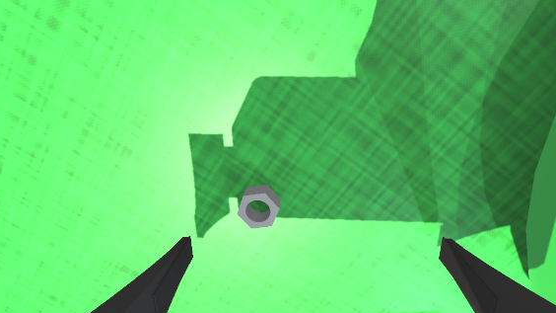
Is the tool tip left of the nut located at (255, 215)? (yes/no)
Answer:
No
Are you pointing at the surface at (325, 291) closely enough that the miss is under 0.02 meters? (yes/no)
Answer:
No
